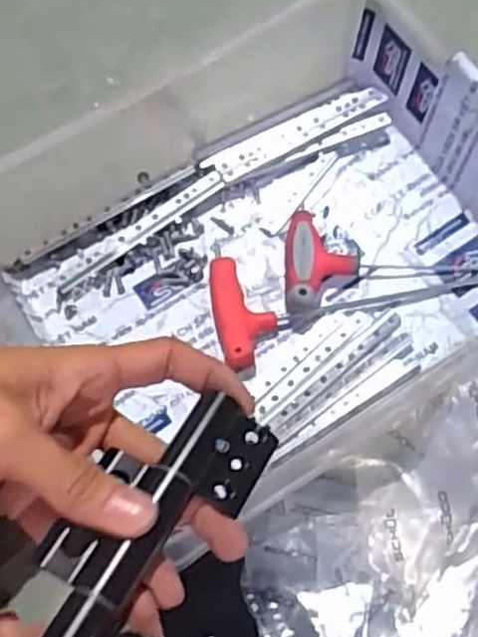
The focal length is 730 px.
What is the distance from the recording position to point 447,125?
477 millimetres

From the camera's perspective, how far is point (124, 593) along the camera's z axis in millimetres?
270

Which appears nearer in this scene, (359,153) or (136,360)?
(136,360)

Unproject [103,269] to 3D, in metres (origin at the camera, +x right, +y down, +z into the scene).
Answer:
(-0.092, -0.033, 0.511)

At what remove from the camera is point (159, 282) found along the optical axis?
0.509 meters

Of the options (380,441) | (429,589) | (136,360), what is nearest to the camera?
(136,360)

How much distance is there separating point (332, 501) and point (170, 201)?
234 millimetres

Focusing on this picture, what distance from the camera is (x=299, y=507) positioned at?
40.8 cm

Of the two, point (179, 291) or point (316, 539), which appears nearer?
point (316, 539)

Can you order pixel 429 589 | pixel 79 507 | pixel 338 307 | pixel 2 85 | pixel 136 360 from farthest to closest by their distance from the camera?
pixel 2 85 → pixel 338 307 → pixel 429 589 → pixel 136 360 → pixel 79 507

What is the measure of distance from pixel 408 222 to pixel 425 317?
0.234ft

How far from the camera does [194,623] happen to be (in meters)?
0.425

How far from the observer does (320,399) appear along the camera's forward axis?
45.7 cm

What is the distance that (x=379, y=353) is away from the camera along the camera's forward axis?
46.6 centimetres

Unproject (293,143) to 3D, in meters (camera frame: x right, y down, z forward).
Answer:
(0.039, -0.124, 0.522)

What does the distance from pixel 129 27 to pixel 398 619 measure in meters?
0.481

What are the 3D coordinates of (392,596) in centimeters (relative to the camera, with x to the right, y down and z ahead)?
(7.6, 13.8, 35.5)

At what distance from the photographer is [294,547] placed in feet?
1.277

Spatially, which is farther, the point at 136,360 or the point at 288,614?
the point at 288,614

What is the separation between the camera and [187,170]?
0.522 m

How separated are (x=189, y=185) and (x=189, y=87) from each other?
7.2 cm

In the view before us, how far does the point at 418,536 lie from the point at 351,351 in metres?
0.137

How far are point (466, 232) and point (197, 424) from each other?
270 mm
